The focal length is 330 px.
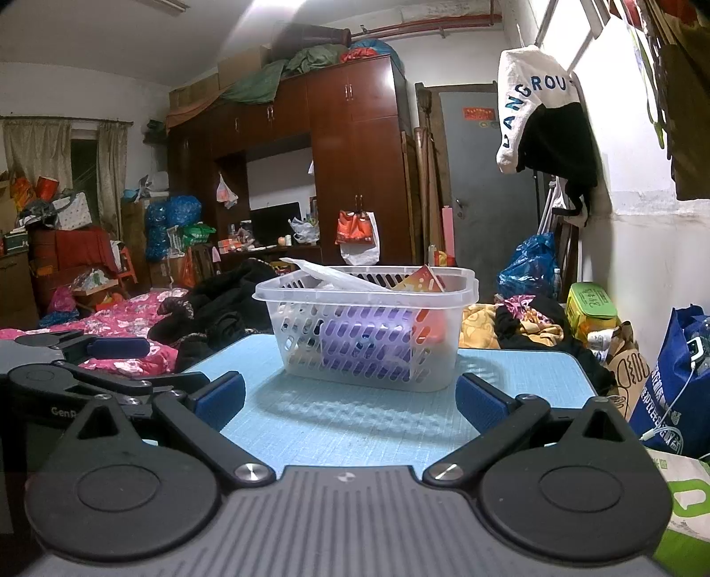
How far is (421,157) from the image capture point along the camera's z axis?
2698 mm

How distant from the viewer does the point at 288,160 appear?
10.697 ft

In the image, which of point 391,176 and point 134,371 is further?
point 391,176

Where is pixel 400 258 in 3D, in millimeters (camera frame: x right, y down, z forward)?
(397, -308, 2617)

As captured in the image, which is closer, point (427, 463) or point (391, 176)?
point (427, 463)

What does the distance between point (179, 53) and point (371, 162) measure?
2.780 metres

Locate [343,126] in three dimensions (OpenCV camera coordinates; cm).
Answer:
(-5.8, -140.8, 248.6)

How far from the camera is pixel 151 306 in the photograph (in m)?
1.858

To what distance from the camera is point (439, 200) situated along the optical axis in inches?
108.72

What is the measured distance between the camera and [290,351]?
446mm

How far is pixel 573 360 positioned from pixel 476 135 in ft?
8.475

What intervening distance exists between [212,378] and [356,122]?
2531mm

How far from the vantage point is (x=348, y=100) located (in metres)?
2.411

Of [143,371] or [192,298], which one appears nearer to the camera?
[143,371]

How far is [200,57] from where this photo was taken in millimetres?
2864

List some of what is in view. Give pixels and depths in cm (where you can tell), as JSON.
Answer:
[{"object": "orange-red packet", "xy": [422, 282], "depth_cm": 48.6}, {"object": "blue bag", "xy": [674, 377]}, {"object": "light blue table", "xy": [355, 421], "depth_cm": 34.3}, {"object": "clear perforated plastic basket", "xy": [368, 333]}]

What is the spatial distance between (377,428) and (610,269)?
1.249 m

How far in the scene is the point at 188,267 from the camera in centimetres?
292.9
